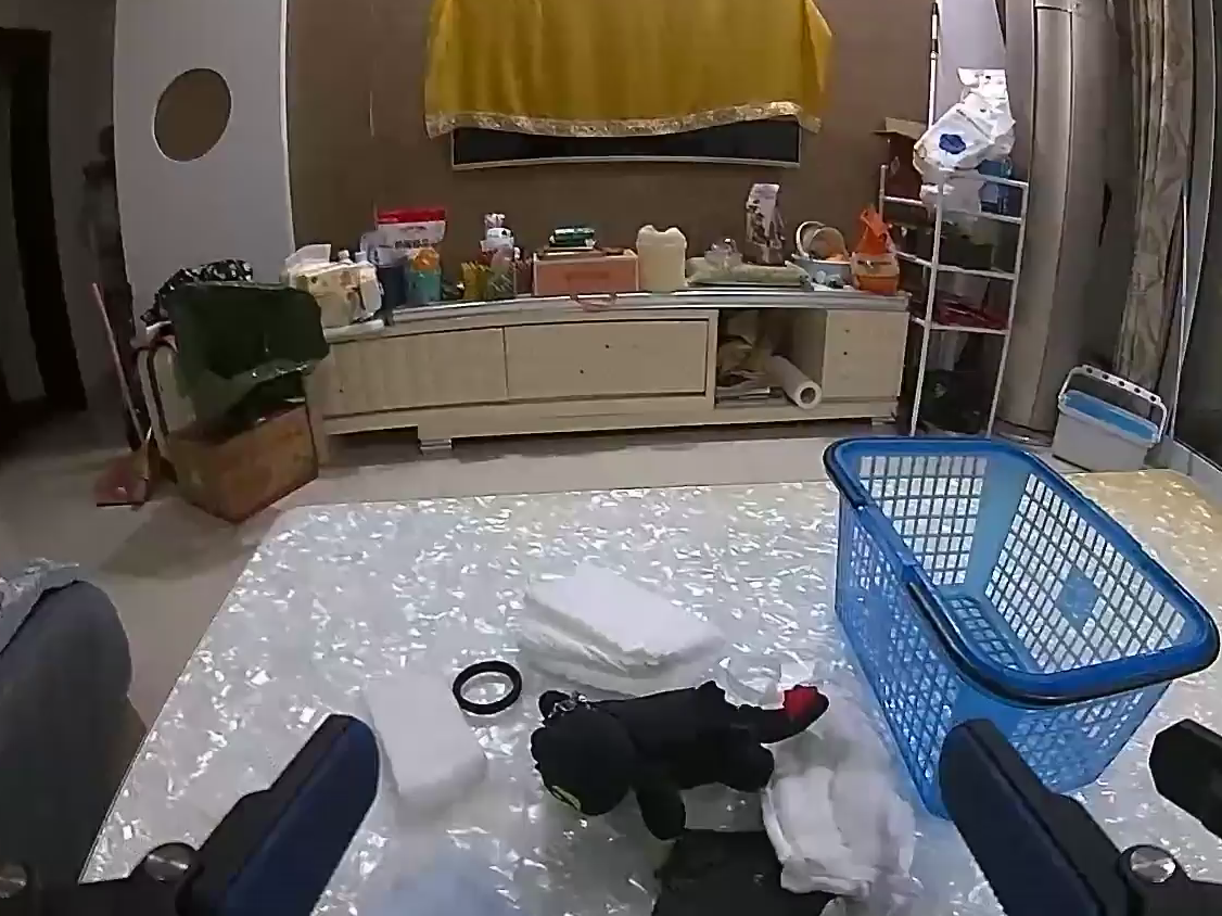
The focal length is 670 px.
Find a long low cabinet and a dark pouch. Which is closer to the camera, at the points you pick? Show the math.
Long low cabinet: pixel (612, 361), depth: about 173.5 cm
Dark pouch: pixel (721, 893), depth: about 29.0 cm
Compare the depths: 29.0 < 173.5
Closer: dark pouch
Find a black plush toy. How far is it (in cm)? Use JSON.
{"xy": [656, 758], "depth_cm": 32.9}
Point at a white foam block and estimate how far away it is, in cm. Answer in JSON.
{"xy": [424, 741], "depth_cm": 36.2}
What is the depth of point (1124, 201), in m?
1.57
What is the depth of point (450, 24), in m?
1.42
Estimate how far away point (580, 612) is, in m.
0.44
